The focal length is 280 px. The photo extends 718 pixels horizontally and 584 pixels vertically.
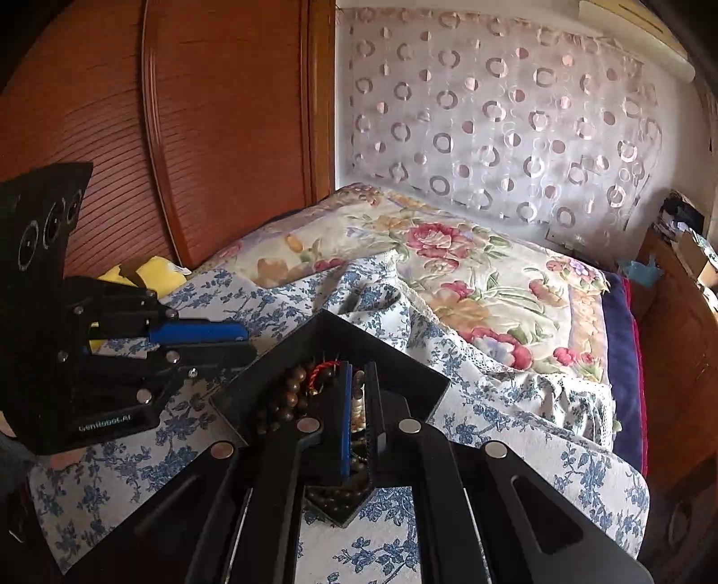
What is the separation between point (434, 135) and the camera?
161.9cm

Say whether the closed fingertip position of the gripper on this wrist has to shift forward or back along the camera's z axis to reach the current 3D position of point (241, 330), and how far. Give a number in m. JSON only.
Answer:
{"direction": "forward", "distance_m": 0.024}

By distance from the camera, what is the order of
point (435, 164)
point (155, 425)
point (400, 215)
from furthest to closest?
point (435, 164), point (400, 215), point (155, 425)

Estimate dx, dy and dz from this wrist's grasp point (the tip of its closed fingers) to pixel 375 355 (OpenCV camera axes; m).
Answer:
(0.014, 0.006, 0.094)

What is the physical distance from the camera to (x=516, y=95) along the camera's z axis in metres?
1.143

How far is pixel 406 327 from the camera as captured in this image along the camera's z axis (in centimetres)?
60.3

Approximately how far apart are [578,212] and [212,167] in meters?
2.061

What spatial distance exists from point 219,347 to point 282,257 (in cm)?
74.8

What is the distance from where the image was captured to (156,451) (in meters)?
0.181

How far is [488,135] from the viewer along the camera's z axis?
1.424m

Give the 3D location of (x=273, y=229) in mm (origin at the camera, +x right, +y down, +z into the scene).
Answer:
(-300, -264, 937)

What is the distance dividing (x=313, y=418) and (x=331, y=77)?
235.2cm

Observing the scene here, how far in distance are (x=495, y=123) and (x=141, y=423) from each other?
2002mm

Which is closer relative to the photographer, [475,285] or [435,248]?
[475,285]

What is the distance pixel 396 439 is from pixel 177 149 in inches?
38.37

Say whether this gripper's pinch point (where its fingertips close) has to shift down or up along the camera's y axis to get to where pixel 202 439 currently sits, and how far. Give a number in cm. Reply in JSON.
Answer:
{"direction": "down", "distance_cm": 8.7}

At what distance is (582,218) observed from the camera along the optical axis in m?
1.332

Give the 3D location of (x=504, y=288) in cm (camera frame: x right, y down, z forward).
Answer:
(48.7, -4.8, 82.8)

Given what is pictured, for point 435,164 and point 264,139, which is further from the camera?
point 435,164

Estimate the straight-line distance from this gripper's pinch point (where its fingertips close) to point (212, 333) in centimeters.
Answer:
8.6

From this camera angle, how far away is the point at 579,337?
649 mm

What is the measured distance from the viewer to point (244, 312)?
32.6 cm

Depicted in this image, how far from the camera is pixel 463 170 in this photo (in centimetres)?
166.6

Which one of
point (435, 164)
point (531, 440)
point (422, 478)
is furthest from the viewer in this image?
point (435, 164)

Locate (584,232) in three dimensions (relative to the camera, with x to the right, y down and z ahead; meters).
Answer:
(1.548, -0.479, 1.374)

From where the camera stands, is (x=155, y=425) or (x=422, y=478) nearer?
(x=422, y=478)

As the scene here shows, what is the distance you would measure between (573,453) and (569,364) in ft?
1.781
